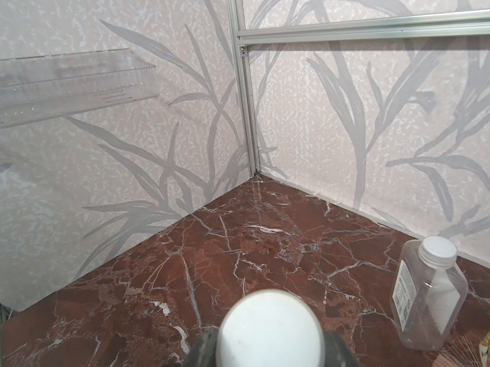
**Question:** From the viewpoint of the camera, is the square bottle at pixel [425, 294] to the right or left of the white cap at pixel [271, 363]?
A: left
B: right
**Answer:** B

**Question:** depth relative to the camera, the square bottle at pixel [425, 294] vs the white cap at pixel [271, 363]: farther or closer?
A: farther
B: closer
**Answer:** A

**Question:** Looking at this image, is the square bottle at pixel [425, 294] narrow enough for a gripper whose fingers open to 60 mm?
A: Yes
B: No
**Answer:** B

